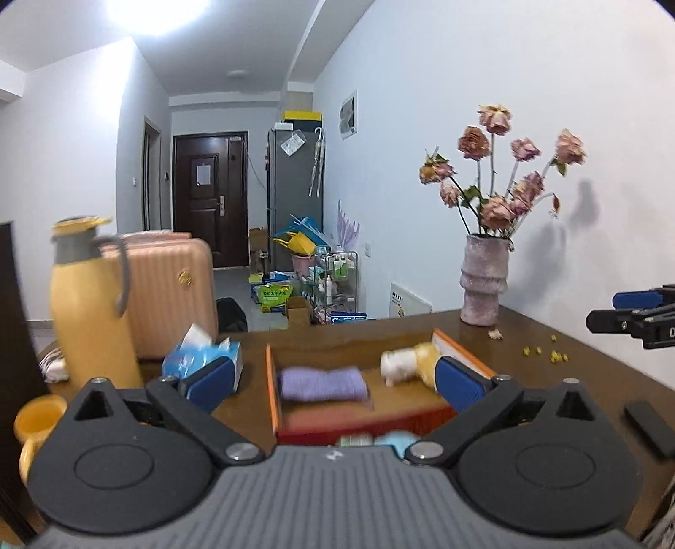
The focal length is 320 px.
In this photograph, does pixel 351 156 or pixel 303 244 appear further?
pixel 303 244

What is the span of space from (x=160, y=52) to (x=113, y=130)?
109.2cm

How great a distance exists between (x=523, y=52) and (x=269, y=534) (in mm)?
1166

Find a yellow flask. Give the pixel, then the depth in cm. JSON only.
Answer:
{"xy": [90, 304], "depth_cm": 36.2}

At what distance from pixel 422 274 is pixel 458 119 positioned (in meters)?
0.752

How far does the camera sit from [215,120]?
161.26 inches

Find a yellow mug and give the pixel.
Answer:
[36,426]

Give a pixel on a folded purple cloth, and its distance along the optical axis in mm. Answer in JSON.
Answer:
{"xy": [322, 383], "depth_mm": 489}

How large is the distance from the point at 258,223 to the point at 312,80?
7.618 ft

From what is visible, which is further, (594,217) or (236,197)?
(236,197)

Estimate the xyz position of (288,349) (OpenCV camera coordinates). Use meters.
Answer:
(-0.086, 0.118, 0.543)

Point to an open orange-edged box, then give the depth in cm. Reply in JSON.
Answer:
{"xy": [272, 380], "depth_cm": 42.5}

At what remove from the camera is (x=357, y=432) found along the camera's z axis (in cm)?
33.7

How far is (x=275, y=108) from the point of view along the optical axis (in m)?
4.296

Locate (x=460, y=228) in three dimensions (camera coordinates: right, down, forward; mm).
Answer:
(499, -215, 1189)

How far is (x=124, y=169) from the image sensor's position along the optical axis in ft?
7.558

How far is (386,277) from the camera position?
1.902 m

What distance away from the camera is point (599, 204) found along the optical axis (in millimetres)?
573

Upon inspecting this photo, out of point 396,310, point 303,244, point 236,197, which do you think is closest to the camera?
point 396,310

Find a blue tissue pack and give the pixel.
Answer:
[202, 359]

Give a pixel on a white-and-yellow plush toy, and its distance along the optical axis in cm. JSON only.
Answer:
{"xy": [406, 362], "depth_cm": 53.2}

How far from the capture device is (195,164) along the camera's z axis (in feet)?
13.837

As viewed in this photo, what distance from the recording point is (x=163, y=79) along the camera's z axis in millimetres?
2923
